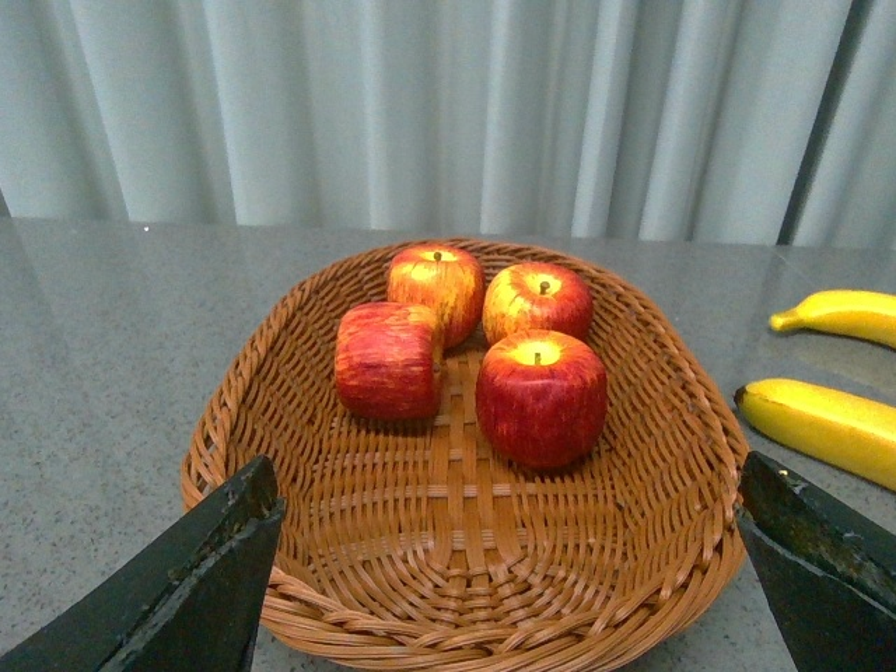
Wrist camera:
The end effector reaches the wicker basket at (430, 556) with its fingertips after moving 0.6 inches left, 5.5 inches down and 3.6 inches forward.
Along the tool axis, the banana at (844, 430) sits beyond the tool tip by 6.5 inches.
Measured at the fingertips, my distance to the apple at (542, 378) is 6.5 inches.
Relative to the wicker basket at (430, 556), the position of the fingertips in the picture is higher.
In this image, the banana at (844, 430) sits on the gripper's right.
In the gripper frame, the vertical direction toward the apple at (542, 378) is down.
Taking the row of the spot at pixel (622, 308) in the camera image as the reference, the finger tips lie below it.
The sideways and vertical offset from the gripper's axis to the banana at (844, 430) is 8.4 inches right and 5.0 inches down.
